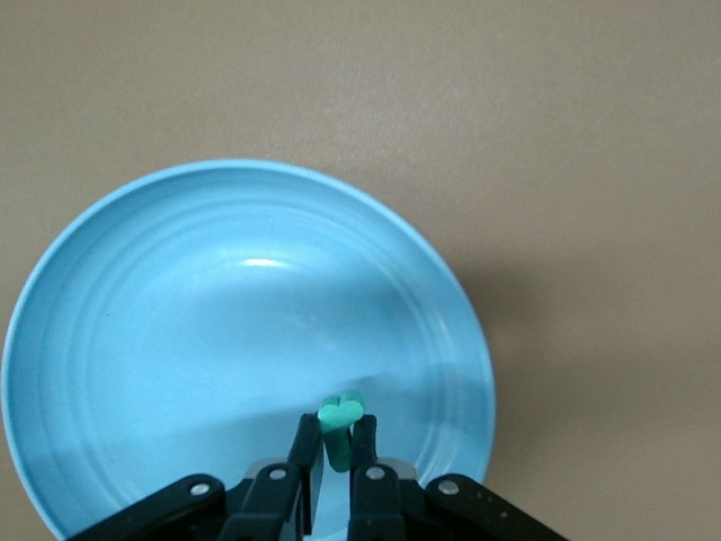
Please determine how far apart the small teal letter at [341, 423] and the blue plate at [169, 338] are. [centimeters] 9.1cm
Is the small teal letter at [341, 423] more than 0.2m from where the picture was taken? nope
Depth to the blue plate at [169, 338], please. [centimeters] 19.2cm
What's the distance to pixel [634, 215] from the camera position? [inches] 7.2in
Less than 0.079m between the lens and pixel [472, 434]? nope
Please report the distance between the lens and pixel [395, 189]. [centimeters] 18.5cm
